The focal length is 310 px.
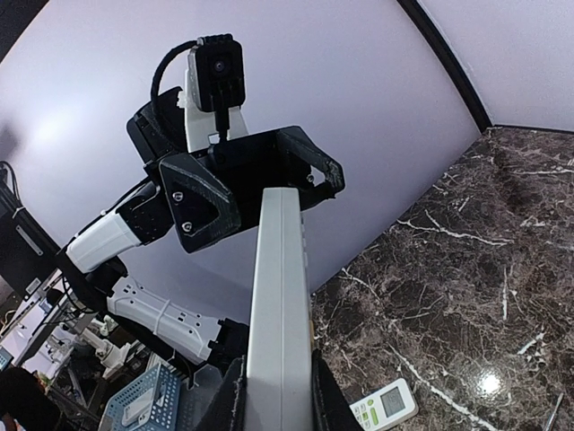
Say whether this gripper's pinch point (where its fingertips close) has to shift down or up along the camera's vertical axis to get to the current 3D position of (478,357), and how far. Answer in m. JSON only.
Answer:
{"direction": "down", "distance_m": 0.120}

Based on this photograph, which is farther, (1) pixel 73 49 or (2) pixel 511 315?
(1) pixel 73 49

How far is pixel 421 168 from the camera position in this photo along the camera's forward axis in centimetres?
67.3

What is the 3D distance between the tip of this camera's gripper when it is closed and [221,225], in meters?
0.10

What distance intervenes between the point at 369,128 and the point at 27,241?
0.92 m

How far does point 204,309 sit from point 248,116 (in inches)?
17.47

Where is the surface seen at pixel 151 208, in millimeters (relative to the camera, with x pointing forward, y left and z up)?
(306, 134, 8)

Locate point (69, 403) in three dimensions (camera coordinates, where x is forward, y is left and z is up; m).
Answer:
(2.153, 2.061, -1.846)

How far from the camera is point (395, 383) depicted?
33.7cm

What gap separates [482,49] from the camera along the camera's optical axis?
492 mm

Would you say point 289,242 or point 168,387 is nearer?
point 289,242

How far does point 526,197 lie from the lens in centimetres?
39.7

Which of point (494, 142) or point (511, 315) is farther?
point (494, 142)

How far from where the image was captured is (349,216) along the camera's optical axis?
0.68 meters

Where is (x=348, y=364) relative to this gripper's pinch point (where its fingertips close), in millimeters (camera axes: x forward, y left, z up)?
(345, -110, -181)

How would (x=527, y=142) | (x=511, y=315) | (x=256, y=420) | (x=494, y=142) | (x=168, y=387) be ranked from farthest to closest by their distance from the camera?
(x=168, y=387) > (x=494, y=142) > (x=527, y=142) > (x=511, y=315) > (x=256, y=420)

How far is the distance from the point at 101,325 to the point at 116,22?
3.641ft

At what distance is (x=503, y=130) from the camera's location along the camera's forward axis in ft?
1.84

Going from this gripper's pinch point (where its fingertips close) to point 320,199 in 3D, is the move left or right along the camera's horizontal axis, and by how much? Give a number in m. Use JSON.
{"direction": "right", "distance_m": 0.027}

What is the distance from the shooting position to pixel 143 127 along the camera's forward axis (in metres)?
0.27

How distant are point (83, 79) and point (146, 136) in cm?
43.2

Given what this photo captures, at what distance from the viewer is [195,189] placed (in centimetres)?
17.8

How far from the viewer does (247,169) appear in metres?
0.23

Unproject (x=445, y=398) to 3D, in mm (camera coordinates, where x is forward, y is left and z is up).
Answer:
(284, -198, -216)

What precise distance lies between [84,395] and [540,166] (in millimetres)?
3883

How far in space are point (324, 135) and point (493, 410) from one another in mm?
566

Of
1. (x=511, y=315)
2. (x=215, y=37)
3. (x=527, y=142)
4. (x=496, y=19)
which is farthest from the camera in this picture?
(x=527, y=142)
